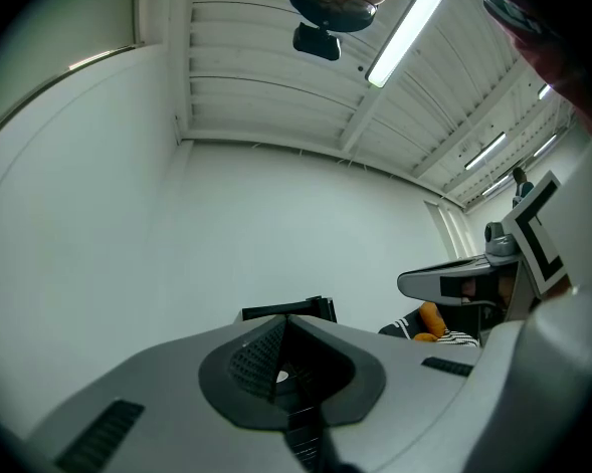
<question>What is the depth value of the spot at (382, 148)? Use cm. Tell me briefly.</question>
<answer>In camera coordinates, the spot at (382, 148) has a depth of 245.9 cm.</answer>
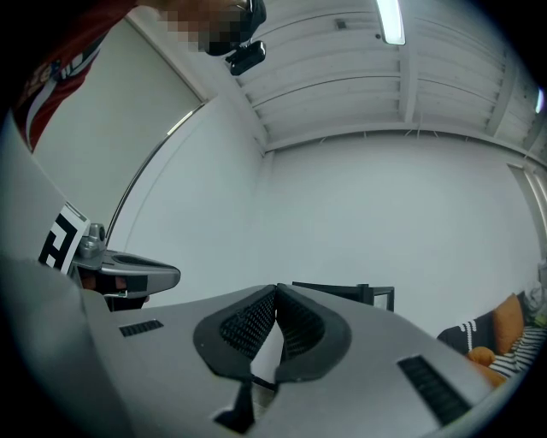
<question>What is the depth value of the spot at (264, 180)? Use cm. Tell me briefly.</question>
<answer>In camera coordinates, the spot at (264, 180) has a depth of 186.1 cm.</answer>
